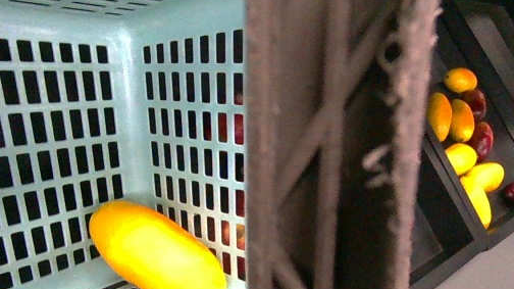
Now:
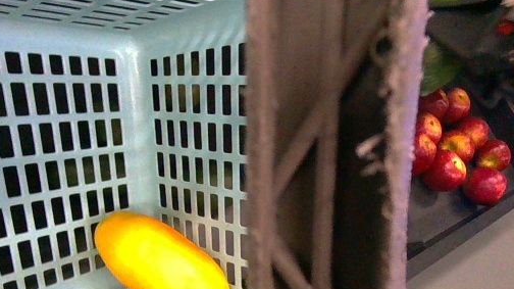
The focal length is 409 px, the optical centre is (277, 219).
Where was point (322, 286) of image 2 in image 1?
moved
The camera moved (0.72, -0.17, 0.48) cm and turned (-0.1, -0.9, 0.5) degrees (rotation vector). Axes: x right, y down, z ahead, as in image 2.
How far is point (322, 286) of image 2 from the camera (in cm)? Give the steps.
Same point in image 1: it moved, so can't triangulate
Depth: about 6.0 cm
